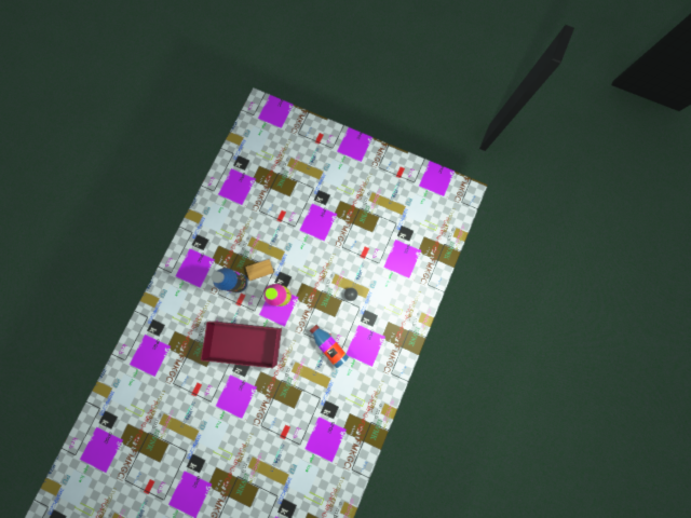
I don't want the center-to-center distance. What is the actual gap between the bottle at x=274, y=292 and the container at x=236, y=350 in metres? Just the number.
0.066
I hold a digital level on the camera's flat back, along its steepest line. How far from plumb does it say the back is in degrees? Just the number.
81
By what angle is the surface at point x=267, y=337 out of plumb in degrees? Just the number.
90
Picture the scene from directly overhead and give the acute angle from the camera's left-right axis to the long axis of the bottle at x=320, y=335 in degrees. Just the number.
49
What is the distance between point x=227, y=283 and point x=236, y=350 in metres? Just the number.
0.242
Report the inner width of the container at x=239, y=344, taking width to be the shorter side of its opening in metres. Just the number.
0.108
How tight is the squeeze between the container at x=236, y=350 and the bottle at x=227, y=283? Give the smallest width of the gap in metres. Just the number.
0.093
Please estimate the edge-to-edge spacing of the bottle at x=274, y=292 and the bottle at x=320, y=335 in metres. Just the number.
0.107
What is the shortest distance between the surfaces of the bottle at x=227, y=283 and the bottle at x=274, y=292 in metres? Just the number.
0.084
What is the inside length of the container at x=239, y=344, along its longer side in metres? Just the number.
0.207
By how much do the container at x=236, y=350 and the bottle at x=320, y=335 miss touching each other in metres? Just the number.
0.087
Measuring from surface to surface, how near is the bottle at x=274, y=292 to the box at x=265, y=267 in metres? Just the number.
0.047
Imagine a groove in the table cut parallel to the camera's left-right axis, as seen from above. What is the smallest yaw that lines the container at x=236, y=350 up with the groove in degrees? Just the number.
6
